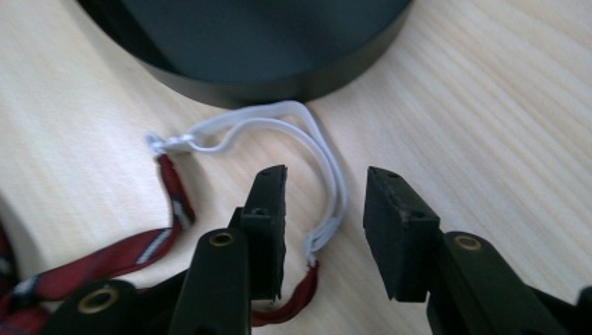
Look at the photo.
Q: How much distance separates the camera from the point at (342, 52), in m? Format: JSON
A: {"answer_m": 0.138}
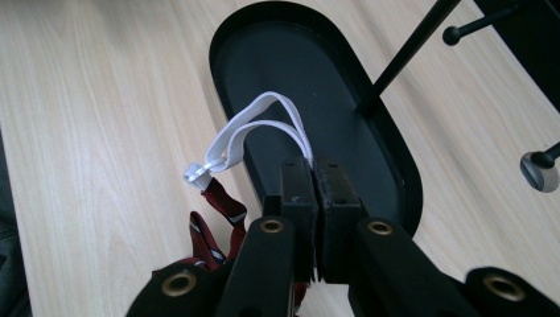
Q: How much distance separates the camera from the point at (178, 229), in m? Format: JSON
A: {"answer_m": 0.263}
